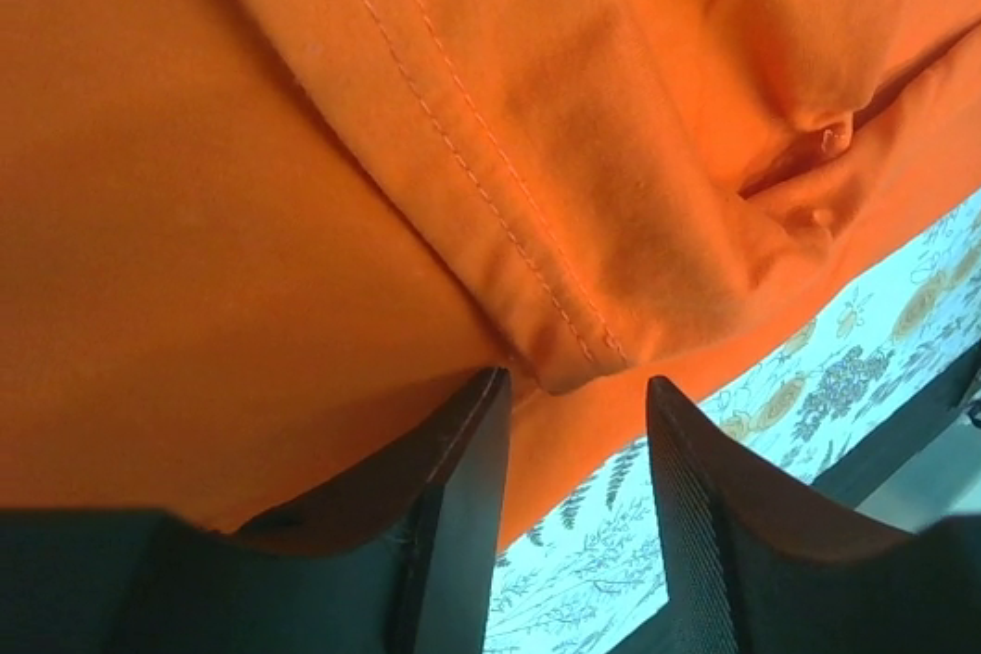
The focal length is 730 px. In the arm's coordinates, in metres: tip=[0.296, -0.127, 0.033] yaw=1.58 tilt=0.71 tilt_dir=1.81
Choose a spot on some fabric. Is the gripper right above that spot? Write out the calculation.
Fabric: at (377, 125)
Where the gripper would land: (571, 386)
Offset right in the picture ~ -0.027 m
Offset up in the picture ~ 0.064 m
Picture right, in the arm's axes = (cos(yaw), sin(yaw)) = (cos(1.58), sin(1.58)) = (-0.009, 1.000)
Picture up, in the arm's axes = (-sin(yaw), cos(yaw)) = (-1.000, -0.009)
Move = offset right * picture right + offset up * picture up = -0.027 * (-0.009, 1.000) + 0.064 * (-1.000, -0.009) = (-0.064, -0.028) m
Goal = tip + move = (0.296, -0.127) + (-0.064, -0.028) = (0.232, -0.155) m
Length of the move = sqrt((-0.064)**2 + (-0.028)**2) = 0.070 m
Lined up (within 0.02 m)? 0.070 >= 0.02, so no
